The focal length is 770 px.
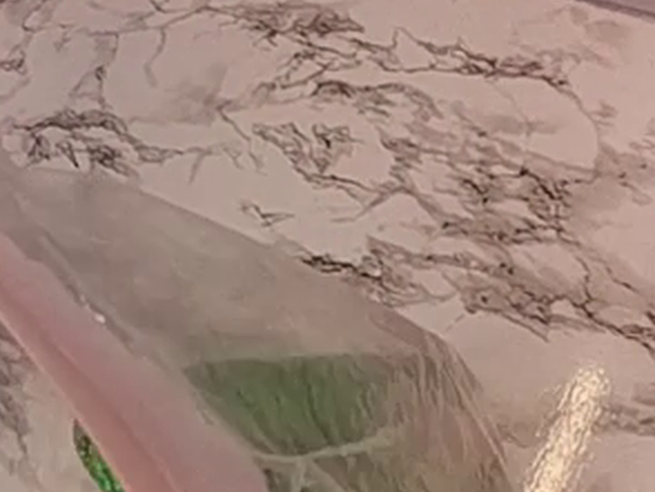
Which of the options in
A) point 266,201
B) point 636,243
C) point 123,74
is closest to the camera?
point 636,243

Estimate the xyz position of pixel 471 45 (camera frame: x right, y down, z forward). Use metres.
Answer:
(0.094, -0.128, 0.479)

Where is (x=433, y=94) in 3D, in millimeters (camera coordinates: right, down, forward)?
(67, -94, 471)

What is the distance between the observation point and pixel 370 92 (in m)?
0.48

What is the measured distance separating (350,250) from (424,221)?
45mm

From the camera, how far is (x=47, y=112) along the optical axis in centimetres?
55.4

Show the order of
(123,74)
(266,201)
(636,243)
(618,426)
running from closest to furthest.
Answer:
(618,426)
(636,243)
(266,201)
(123,74)

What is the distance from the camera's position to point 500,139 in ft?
1.47

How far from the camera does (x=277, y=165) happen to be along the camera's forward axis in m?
0.48

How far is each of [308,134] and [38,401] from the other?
9.45 inches

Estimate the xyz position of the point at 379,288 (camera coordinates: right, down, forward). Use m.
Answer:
(0.029, 0.023, 0.428)

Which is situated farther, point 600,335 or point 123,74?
point 123,74

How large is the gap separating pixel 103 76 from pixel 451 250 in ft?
0.98

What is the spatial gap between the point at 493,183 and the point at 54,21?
1.285 feet

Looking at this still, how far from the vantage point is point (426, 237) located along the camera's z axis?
1.422 ft

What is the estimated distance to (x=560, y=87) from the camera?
450mm

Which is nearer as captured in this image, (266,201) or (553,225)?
(553,225)

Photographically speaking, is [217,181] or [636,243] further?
[217,181]

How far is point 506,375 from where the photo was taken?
0.39 m

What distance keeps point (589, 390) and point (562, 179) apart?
12.2 centimetres

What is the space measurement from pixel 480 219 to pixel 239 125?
0.565 ft

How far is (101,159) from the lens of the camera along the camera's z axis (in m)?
0.52

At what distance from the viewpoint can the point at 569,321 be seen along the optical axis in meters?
0.39
